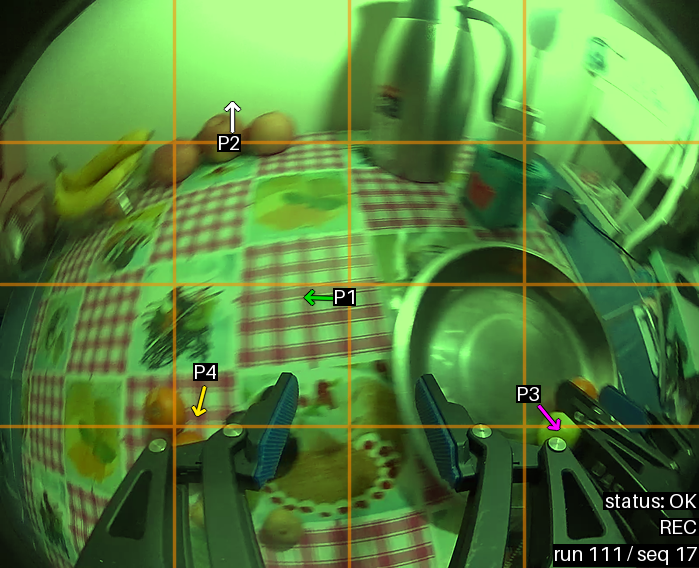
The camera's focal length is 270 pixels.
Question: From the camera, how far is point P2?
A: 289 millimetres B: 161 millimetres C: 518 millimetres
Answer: A

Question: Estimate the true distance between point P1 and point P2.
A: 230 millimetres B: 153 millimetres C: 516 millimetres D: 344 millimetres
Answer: D

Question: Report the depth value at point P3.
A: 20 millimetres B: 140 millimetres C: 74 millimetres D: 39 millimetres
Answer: B

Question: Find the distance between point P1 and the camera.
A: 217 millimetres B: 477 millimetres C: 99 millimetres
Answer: A

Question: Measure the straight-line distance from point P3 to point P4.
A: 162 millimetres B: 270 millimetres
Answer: B

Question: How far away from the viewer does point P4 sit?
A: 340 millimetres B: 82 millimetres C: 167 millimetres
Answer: C

